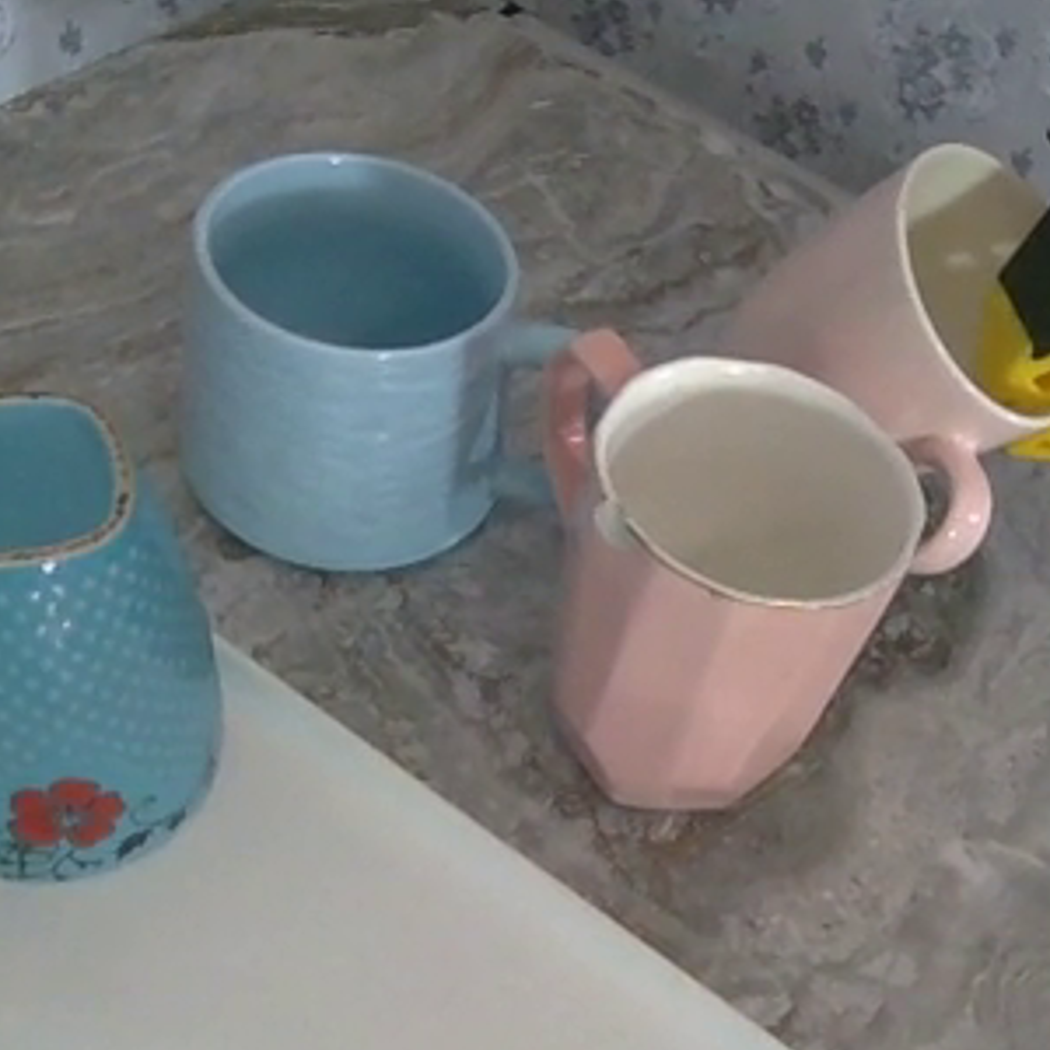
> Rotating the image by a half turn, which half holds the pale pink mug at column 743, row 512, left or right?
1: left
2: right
1
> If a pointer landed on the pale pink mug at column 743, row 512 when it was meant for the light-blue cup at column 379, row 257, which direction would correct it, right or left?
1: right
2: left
2
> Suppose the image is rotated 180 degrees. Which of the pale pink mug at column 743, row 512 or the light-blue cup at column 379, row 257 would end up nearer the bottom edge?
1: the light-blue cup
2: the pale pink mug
1
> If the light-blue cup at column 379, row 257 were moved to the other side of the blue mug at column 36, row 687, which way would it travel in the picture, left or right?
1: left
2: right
1
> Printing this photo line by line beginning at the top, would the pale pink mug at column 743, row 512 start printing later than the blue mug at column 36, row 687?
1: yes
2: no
2
